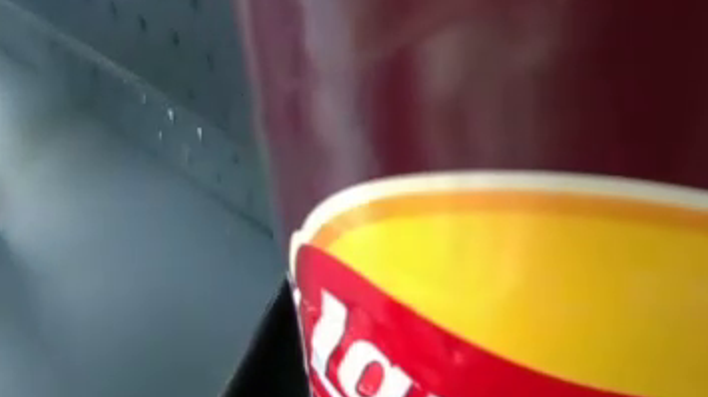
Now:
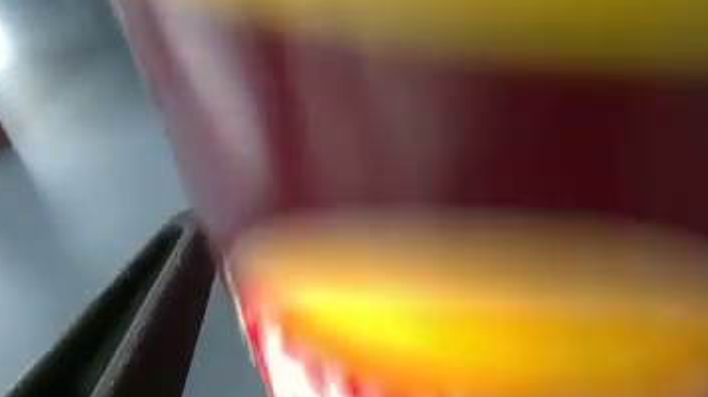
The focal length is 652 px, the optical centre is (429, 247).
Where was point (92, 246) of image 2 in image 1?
[72, 312]
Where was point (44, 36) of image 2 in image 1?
[18, 100]
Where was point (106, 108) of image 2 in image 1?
[82, 171]
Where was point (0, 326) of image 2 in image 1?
out of view
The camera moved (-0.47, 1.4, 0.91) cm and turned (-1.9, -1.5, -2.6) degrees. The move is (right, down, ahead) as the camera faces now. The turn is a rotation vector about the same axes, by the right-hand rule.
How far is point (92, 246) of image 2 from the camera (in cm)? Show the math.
Match in image 1: (72, 312)
Lens distortion: small
With the camera's turn undone = (72, 312) rotated by (1.9, 1.5, 2.6) degrees = (93, 274)
Parallax in y = 274 - 246 = 28 px
Pixels from centre = 274 - 247 = 27 px
Depth = (focal length * move down - pixels from centre * move ahead) / parallax = (652 * 1.4 - 27 * 0.91) / 28 = (912.8 - 24.57) / 28 = 888.23 / 28 = 31.7 cm
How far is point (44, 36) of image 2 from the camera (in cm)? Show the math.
Match in image 1: (18, 100)
Lens distortion: small
With the camera's turn undone = (18, 100) rotated by (1.9, 1.5, 2.6) degrees = (46, 62)
Parallax in y = 62 - 36 = 26 px
Pixels from centre = 62 - 247 = -185 px
Depth = (focal length * move down - pixels from centre * move ahead) / parallax = (652 * 1.4 - (-185) * 0.91) / 26 = (912.8 - (-168.35)) / 26 = 1081.15 / 26 = 41.6 cm
